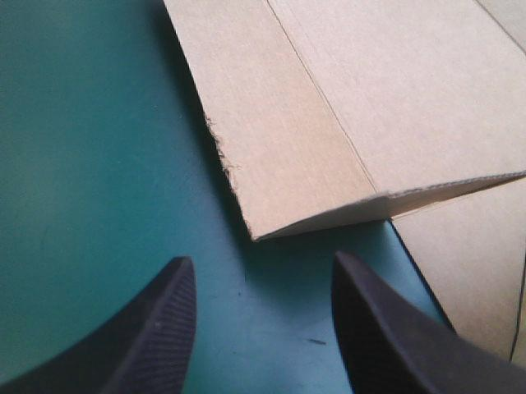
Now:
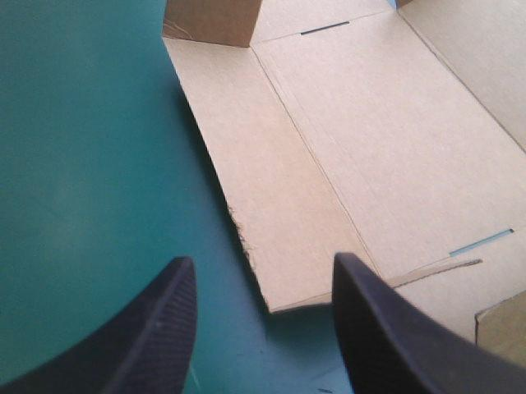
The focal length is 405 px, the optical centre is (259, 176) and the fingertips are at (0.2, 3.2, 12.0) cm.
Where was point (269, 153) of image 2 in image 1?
[259, 66]
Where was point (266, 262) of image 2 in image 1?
[251, 183]
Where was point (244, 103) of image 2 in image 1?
[232, 9]
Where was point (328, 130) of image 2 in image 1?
[330, 50]
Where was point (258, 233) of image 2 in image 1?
[242, 150]
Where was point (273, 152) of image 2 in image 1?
[263, 65]
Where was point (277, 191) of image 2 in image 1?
[267, 107]
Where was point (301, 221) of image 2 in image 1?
[295, 142]
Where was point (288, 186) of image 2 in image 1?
[280, 104]
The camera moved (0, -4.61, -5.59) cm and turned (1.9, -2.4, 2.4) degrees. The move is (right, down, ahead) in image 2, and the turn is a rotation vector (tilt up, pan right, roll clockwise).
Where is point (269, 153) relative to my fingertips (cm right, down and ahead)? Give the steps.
In image 1: (259, 66)
Lens distortion: small
With the camera's turn undone = (259, 66) rotated by (-1.9, 2.4, -2.4) degrees = (272, 80)
Shift in y = 80 - 153 = -73 px
Pixels from centre = 80 - 176 = -96 px
Depth = (focal length * move down - pixels from centre * move ahead) / shift = (405 * (-4.61) - (-96) * (-5.59)) / (-73) = (-1867.05 - 536.64) / (-73) = -2403.69 / (-73) = 32.9 cm
Right of the camera = (x - centre x) * depth / focal length = (269 - 259) * 32.9 / 405 = 0.8 cm
Down from the camera = (y - centre y) * depth / focal length = (153 - 176) * 32.9 / 405 = -1.9 cm
From the fingertips = (right, down, depth) - fingertips = (0.8, -1.9, 32.9) - (0.2, 3.2, 12.0) = (0.6, -5.1, 20.9) cm
Would the fingertips close on that exact spot? no
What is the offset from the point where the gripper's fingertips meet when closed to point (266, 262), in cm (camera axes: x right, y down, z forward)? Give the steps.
In image 1: (251, 183)
Lens distortion: small
With the camera's turn undone = (251, 183) rotated by (-1.9, 2.4, -2.4) degrees = (269, 196)
Shift in y = 196 - 262 = -66 px
Pixels from centre = 196 - 176 = 20 px
Depth = (focal length * move down - pixels from centre * move ahead) / shift = (405 * (-4.61) - 20 * (-5.59)) / (-66) = (-1867.05 - (-111.8)) / (-66) = -1755.25 / (-66) = 26.6 cm
Right of the camera = (x - centre x) * depth / focal length = (266 - 259) * 26.6 / 405 = 0.5 cm
Down from the camera = (y - centre y) * depth / focal length = (262 - 176) * 26.6 / 405 = 5.6 cm
From the fingertips = (right, down, depth) - fingertips = (0.5, 5.6, 26.6) - (0.2, 3.2, 12.0) = (0.3, 2.4, 14.6) cm
Would the fingertips close on that exact spot? no
